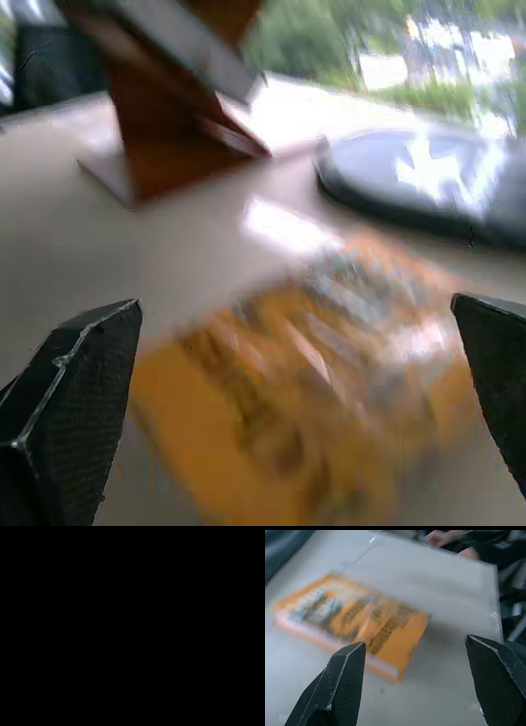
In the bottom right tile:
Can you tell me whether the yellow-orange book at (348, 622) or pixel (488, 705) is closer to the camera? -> Pixel (488, 705)
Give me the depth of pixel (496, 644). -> 8.0cm
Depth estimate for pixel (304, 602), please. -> 31.5cm
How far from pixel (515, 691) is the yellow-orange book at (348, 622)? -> 26.2cm
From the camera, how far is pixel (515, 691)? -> 5.9cm
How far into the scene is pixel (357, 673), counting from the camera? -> 8.5cm
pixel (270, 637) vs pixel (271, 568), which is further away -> Pixel (271, 568)
